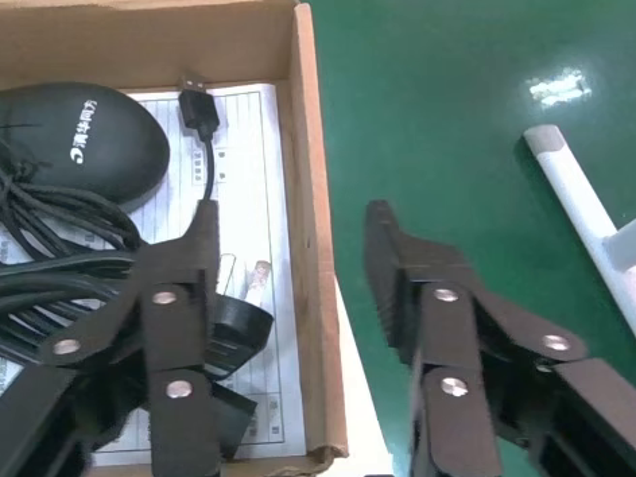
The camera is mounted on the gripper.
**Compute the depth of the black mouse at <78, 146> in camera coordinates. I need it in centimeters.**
Maybe 22.1 centimeters.

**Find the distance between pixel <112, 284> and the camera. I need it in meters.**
Roughly 0.199 meters.

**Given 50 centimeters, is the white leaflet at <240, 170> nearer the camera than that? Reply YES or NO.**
YES

